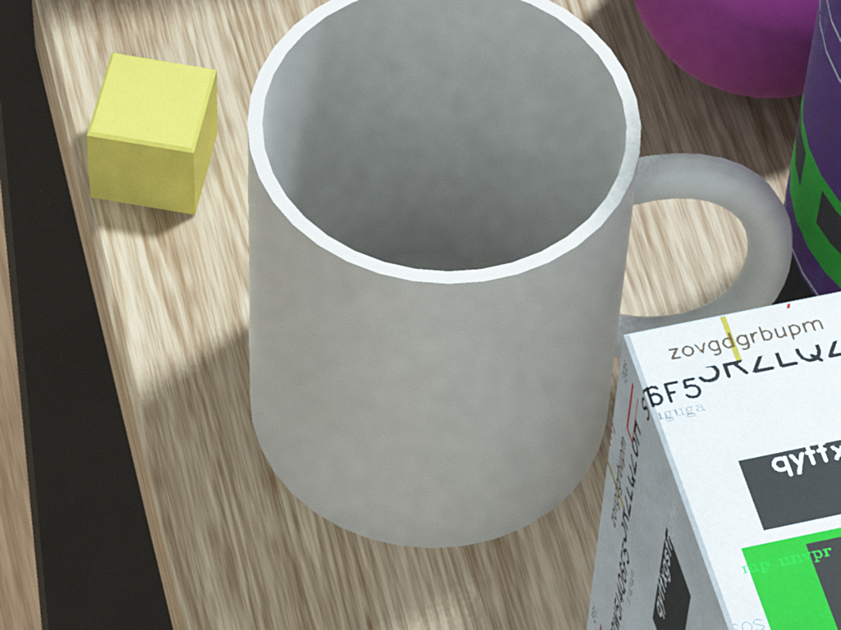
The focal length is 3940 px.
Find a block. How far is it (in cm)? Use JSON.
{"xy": [153, 133], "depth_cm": 91.8}
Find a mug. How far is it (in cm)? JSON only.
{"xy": [454, 186], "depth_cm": 90.6}
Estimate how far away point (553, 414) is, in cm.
85.7
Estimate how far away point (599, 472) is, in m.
0.90
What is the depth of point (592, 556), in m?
0.88
